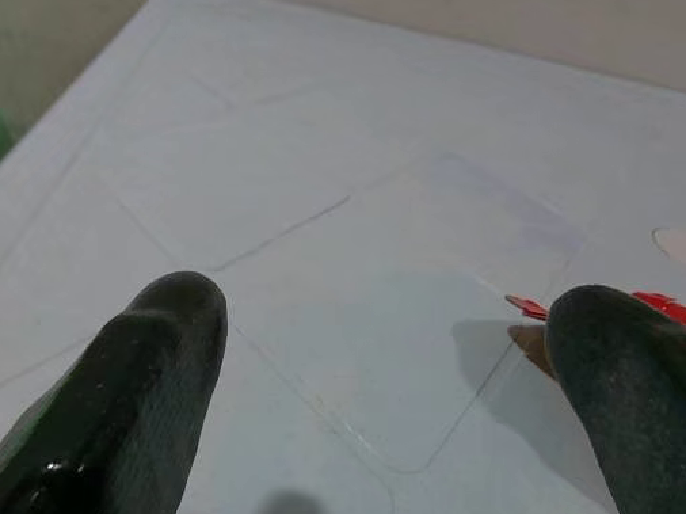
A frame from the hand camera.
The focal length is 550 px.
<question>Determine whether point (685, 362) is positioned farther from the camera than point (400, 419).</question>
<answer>nope</answer>
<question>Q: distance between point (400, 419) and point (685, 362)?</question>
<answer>12.6cm</answer>
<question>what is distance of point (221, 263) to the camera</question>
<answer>23.3cm</answer>
